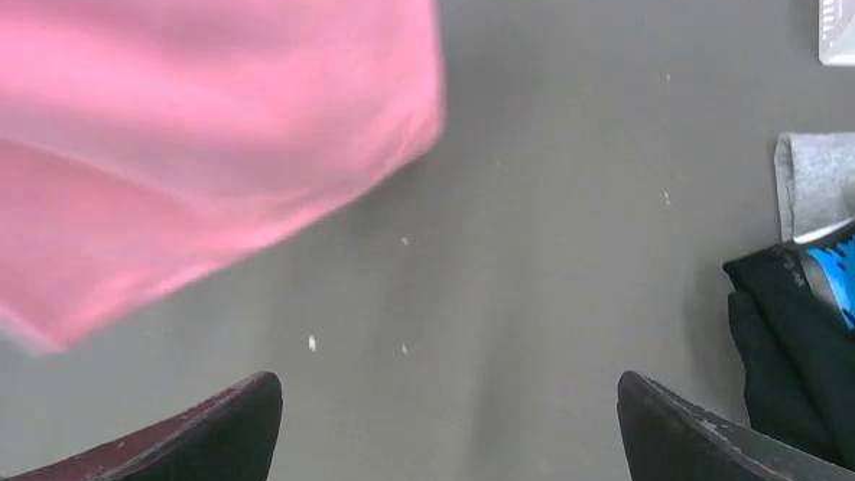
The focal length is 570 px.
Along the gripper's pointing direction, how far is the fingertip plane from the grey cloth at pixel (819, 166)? 18.5 cm along the approach axis.
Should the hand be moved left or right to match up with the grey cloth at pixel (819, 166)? Pretty sure it's right.
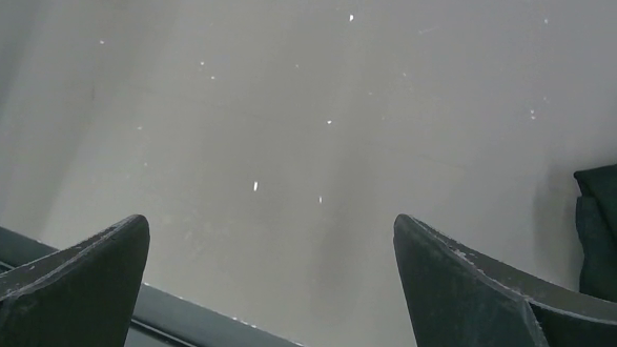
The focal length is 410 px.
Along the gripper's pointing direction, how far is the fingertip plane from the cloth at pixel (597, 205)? 7.4 cm along the approach axis.
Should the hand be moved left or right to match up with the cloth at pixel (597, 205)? Pretty sure it's right.
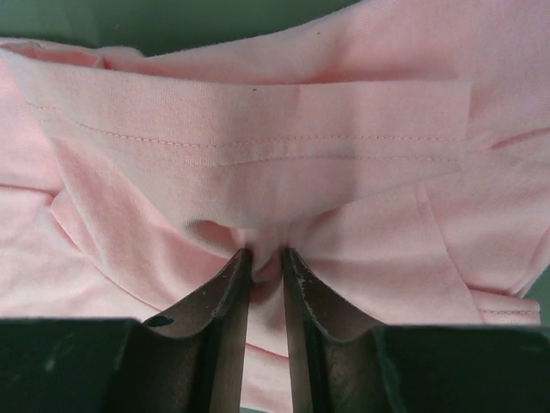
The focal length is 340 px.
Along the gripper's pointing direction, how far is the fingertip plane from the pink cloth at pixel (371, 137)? 1.5 cm along the approach axis.
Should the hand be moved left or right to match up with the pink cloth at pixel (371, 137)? Pretty sure it's right.
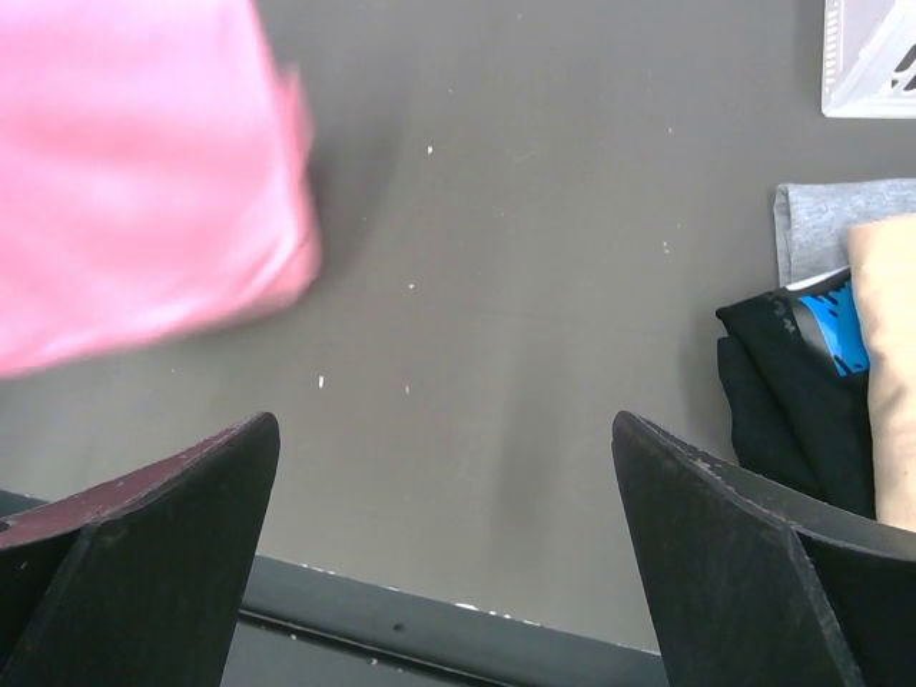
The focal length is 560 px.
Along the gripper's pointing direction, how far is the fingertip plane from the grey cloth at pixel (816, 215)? 18.2 cm along the approach axis.
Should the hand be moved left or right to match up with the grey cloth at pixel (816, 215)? Pretty sure it's right.
